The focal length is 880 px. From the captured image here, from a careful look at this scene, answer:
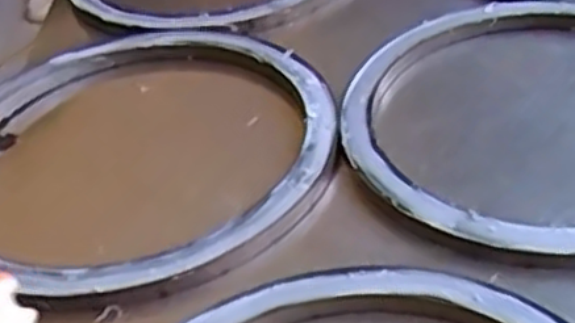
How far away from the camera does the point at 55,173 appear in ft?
2.742

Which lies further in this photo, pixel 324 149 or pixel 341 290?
pixel 324 149

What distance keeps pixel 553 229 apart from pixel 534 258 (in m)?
0.026

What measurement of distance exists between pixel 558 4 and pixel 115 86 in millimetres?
427

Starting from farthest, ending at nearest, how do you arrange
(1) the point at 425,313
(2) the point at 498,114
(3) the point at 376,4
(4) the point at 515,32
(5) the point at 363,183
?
(3) the point at 376,4
(4) the point at 515,32
(2) the point at 498,114
(5) the point at 363,183
(1) the point at 425,313

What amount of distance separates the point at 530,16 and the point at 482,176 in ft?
0.757

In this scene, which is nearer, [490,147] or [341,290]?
[341,290]

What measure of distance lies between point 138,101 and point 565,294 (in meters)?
0.436

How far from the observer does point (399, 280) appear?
57.9cm

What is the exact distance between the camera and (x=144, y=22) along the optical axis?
2.927ft

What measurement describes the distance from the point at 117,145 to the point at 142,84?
60mm

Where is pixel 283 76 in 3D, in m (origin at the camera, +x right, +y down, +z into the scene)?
(-0.003, -0.076, 0.793)

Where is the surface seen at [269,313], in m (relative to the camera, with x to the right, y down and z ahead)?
(-0.011, 0.098, 0.580)

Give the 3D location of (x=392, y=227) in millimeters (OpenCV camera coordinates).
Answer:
(76, 48, 633)

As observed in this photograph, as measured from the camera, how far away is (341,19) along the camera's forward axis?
3.063 feet

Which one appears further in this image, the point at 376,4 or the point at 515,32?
the point at 376,4

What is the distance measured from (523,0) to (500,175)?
24.7 cm

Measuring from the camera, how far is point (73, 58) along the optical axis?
854mm

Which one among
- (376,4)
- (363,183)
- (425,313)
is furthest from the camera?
(376,4)

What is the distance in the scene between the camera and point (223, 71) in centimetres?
82.4

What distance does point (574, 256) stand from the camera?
577 mm

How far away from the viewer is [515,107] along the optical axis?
74.2 centimetres

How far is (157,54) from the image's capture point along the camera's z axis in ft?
2.815
